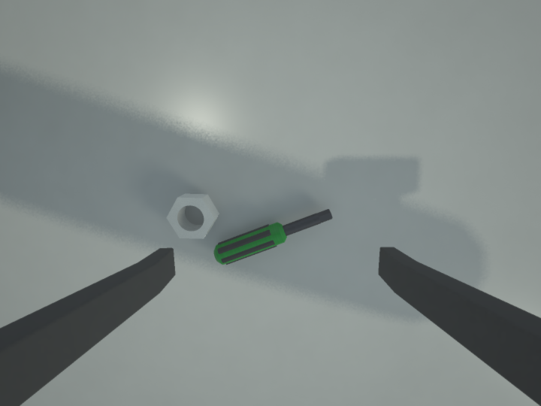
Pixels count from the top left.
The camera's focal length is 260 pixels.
Going straight from pixel (439, 237) to the screwdriver @ (264, 238) covers 145 mm.
Looking through the camera, the screwdriver @ (264, 238) is about 198 mm away.
Straight-line distance, the nut @ (184, 223) to pixel (373, 149): 159 mm.
Measured from the camera, the nut @ (184, 223) is 206 mm away.
The straight-line distance between pixel (347, 374) and pixel (219, 316) is 132 mm.
Of pixel (219, 316) and pixel (225, 259), the one in front from the camera's view is pixel (225, 259).
Pixel (439, 237) lies at roughly 214 mm from the camera.
